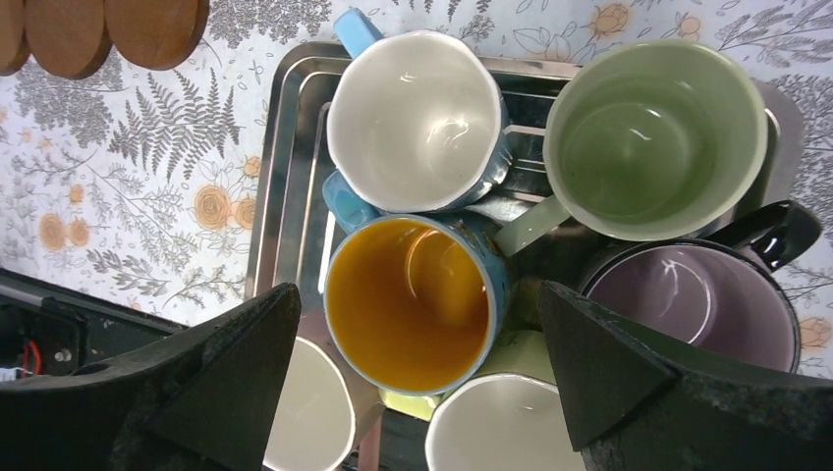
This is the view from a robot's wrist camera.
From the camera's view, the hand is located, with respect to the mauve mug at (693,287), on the left.
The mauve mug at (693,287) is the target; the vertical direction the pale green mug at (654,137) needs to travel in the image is down.
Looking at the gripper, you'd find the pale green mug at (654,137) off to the right in this shot.
